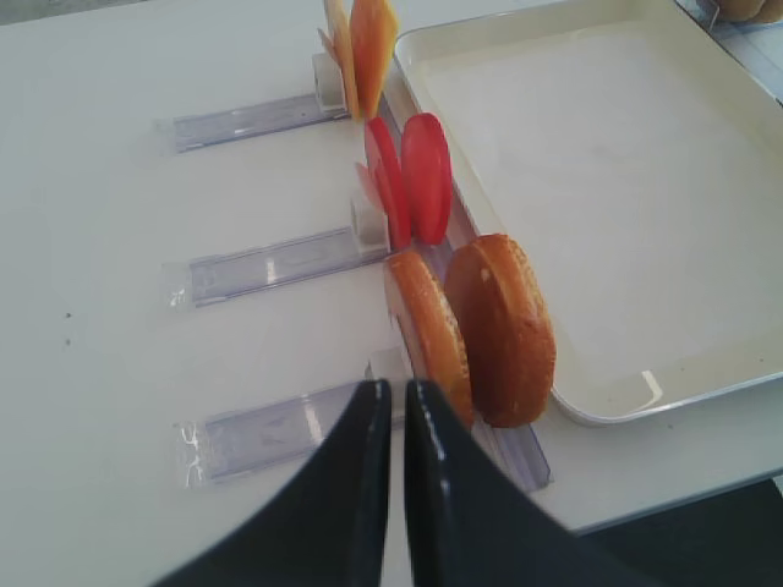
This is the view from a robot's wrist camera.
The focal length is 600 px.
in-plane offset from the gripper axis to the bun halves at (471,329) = 4.0 centimetres to the right, 6.9 centimetres down
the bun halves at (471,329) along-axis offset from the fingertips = 16.6 centimetres
